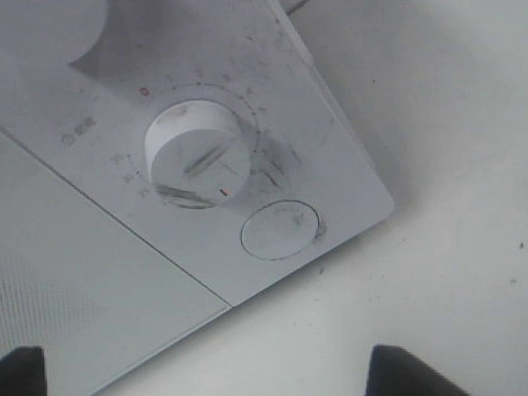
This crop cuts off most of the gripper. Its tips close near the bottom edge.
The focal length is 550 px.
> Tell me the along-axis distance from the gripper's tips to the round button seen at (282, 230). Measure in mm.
About 126 mm
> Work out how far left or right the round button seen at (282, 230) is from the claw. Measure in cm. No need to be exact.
4 cm to the right
